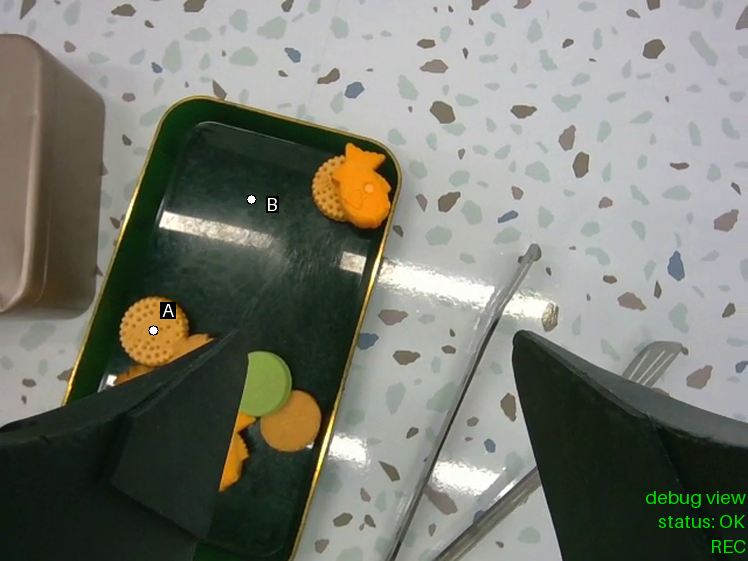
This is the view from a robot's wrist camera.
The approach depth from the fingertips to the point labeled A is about 100 mm.
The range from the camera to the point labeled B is 344 mm.
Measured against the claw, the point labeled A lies left.
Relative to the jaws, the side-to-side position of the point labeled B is 97 mm left.
